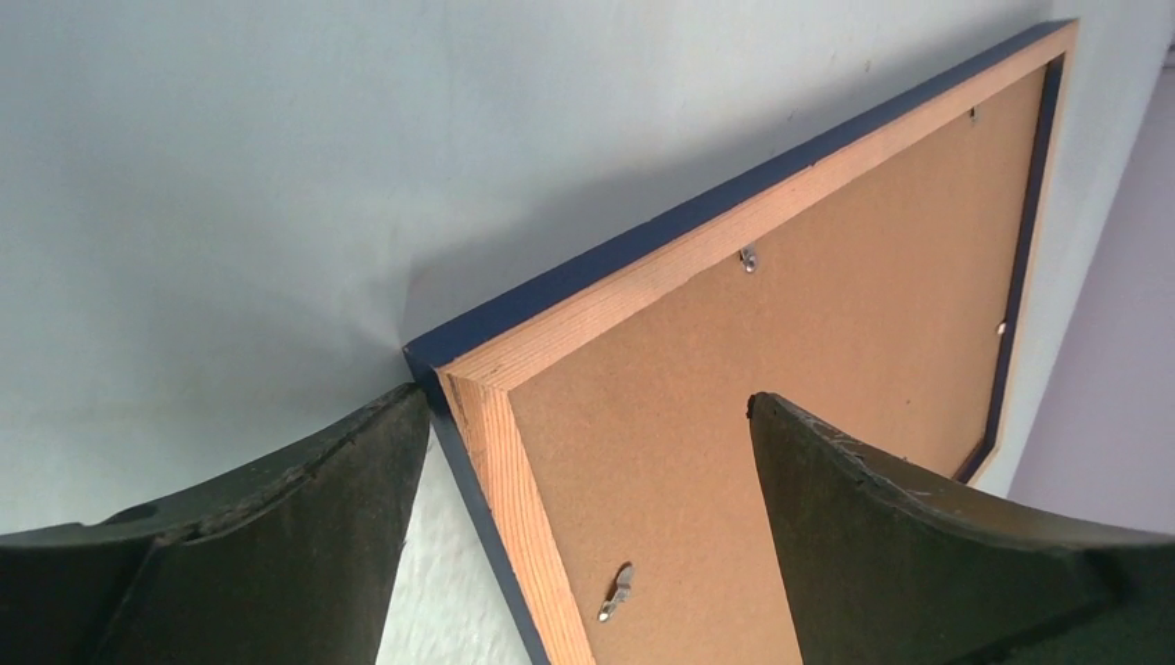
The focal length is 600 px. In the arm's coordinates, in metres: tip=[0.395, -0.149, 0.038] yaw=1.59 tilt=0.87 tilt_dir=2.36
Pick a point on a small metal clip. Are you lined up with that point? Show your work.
Small metal clip: at (622, 588)
Going straight down, the gripper lands at: (538, 382)
Offset right in the picture ≈ 0.034 m
Offset up in the picture ≈ -0.090 m
Picture right, in the arm's axes = (cos(yaw), sin(yaw)) = (cos(1.59), sin(1.59)) = (-0.019, 1.000)
Picture up, in the arm's axes = (-sin(yaw), cos(yaw)) = (-1.000, -0.019)
Move = offset right * picture right + offset up * picture up = 0.034 * (-0.019, 1.000) + (-0.090) * (-1.000, -0.019) = (0.089, 0.036) m
New position = tip + move = (0.395, -0.149) + (0.089, 0.036) = (0.484, -0.113) m
Length of the move = sqrt(0.089^2 + 0.036^2) = 0.096 m
Lined up (within 0.02 m)? 0.096 >= 0.02, so no
